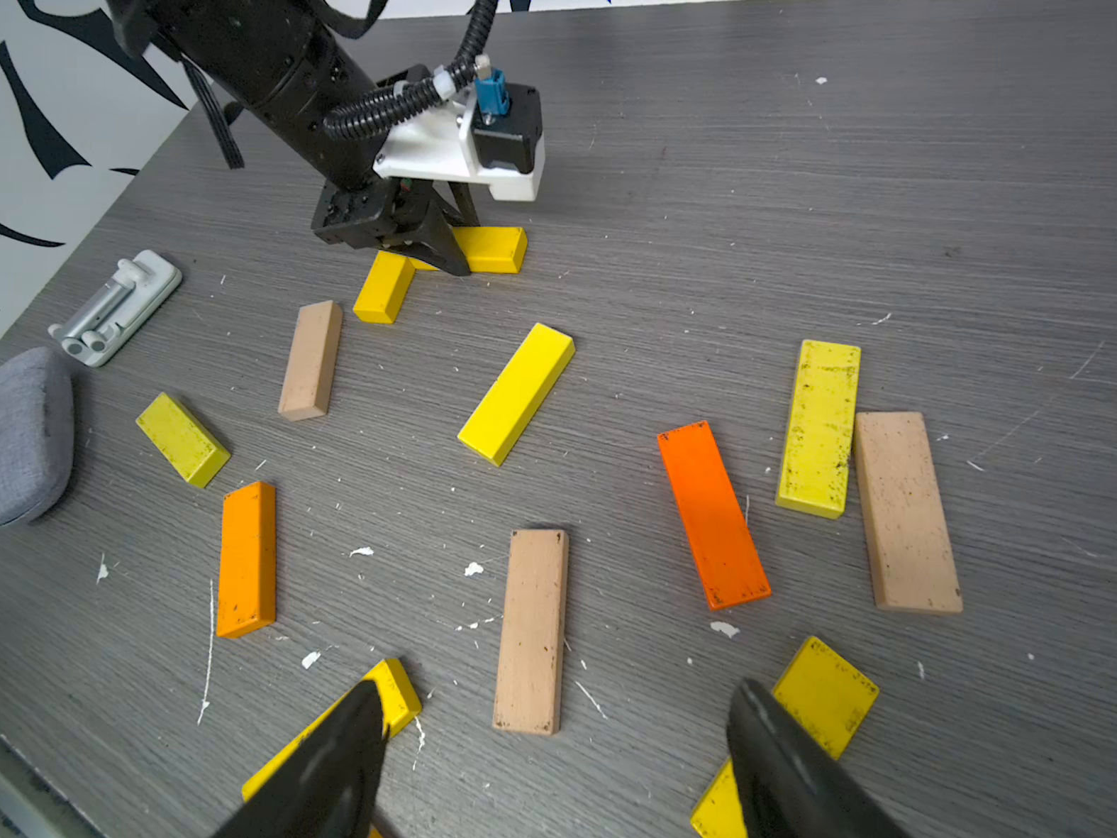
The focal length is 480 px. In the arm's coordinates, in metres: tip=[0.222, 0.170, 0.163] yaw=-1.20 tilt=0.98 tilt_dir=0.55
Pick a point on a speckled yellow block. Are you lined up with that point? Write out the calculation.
Speckled yellow block: at (818, 426)
Spot straight below the gripper: (653, 701)
Gap right in the image ≈ 0.095 m
Gap up in the image ≈ 0.117 m
Image right, in the arm's axes = (cos(yaw), sin(yaw)) = (cos(-1.20), sin(-1.20)) = (0.362, -0.932)
Image up, in the arm's axes = (-sin(yaw), cos(yaw)) = (0.932, 0.362)
Move = gap right × image right + gap up × image up = 0.095 × (0.362, -0.932) + 0.117 × (0.932, 0.362) = (0.143, -0.046) m
New position = tip + move = (0.222, 0.170) + (0.143, -0.046) = (0.365, 0.124) m
Distance to move = √(0.143² + (-0.046)²) = 0.150 m
Lined up (within 0.02 m)? 0.150 ≥ 0.02, so no
